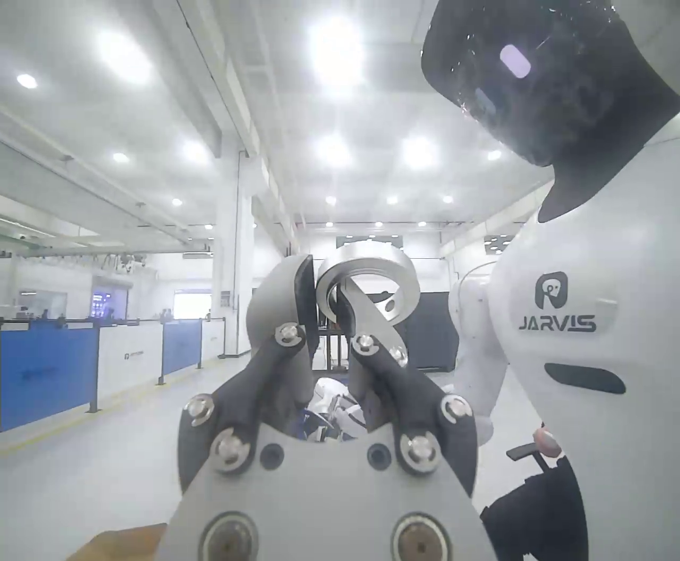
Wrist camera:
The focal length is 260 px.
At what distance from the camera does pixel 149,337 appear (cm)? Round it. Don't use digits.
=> four hundred seventeen centimetres
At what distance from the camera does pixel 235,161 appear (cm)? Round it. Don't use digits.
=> six hundred five centimetres
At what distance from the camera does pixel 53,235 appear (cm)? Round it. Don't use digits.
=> five hundred forty-six centimetres
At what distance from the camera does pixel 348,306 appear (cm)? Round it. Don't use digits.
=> eleven centimetres
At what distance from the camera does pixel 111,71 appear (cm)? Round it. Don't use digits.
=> three hundred fifty-four centimetres
